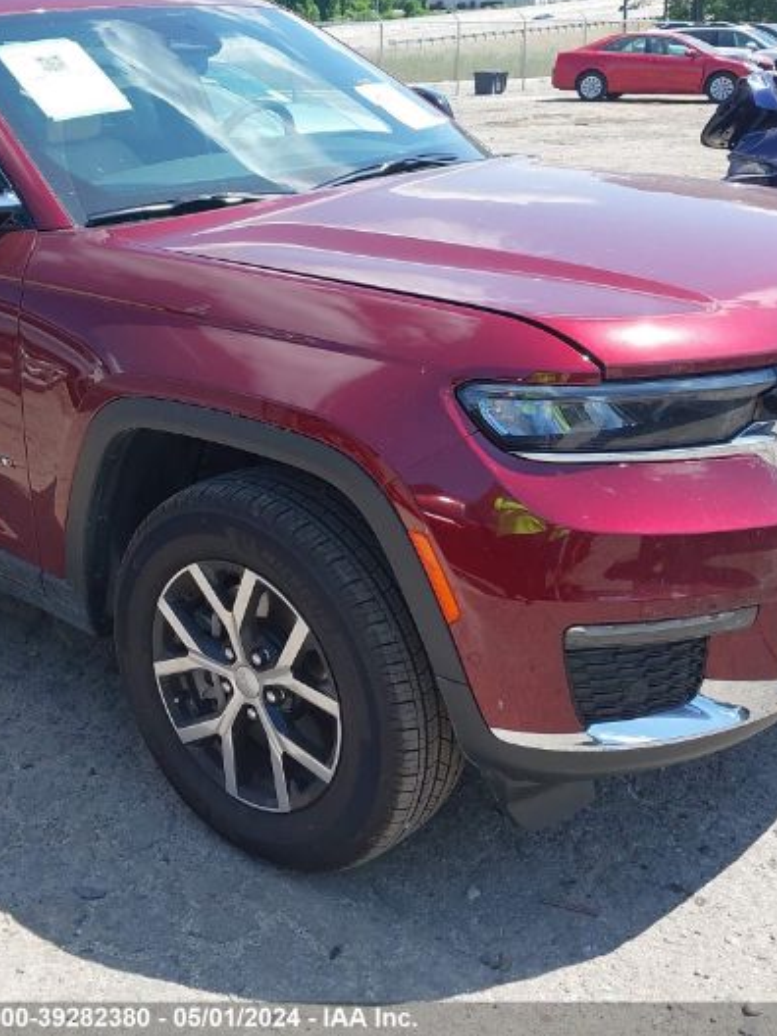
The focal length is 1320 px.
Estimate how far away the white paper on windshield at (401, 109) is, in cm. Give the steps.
Edge pixels: (363, 81), (433, 127)
Real size: about 25.5 cm
Size in pixels = sqrt((433 - 363)^2 + (127 - 81)^2) = 84 px
Depth = focal length * real size / size in pixels = 1320 * 25.5 / 84 = 400.7 cm
